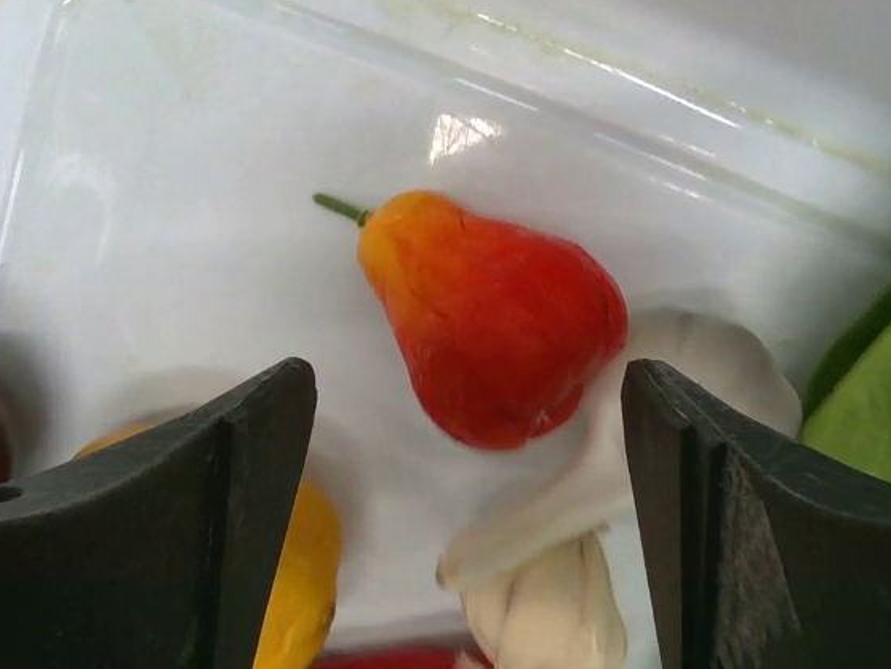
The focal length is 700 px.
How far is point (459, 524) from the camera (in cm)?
22.6
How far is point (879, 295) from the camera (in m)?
0.206
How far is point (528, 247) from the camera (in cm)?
18.5
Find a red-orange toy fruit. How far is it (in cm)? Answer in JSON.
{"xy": [506, 308], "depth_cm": 17.4}
